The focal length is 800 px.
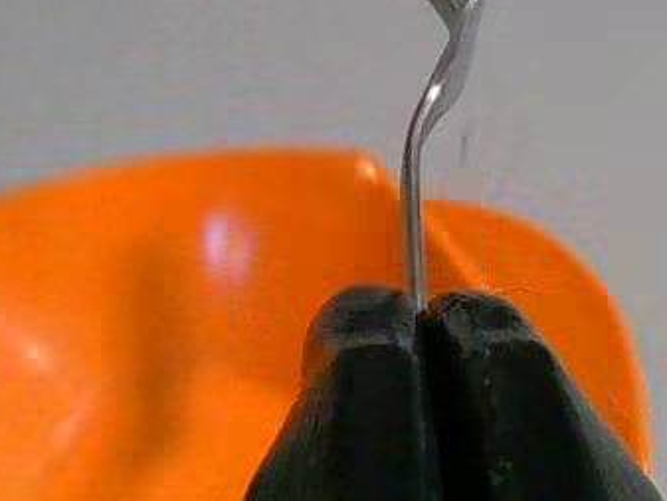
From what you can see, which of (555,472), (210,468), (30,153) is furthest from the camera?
(30,153)

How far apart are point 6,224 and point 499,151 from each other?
0.194 metres

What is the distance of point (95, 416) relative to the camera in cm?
23.8

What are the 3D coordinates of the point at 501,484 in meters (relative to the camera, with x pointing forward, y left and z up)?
(0.063, -0.013, -0.018)

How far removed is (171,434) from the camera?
9.37 inches

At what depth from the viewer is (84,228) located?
0.779 ft

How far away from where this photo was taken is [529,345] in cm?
7.8

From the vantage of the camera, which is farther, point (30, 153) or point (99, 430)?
point (30, 153)

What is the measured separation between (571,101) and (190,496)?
240 millimetres

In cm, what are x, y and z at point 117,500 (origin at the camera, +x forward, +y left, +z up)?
(22.5, 6.0, -7.0)

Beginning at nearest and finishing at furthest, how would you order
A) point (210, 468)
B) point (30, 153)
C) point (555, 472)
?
point (555, 472) < point (210, 468) < point (30, 153)

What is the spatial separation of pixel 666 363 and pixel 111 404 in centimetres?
17.3

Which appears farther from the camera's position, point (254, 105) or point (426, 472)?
point (254, 105)

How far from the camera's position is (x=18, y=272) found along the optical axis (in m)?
0.232

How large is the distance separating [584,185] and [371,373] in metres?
0.265

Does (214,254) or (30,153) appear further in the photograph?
(30,153)

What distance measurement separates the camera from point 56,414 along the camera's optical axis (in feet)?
0.767

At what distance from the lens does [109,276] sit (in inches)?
9.48

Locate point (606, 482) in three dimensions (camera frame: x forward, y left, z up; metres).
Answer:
(0.062, -0.022, -0.018)

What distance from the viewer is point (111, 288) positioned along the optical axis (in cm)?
24.1

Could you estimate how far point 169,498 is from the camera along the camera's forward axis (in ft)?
0.740

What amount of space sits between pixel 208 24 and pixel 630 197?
22.4cm

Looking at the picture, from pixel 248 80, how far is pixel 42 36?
113 mm
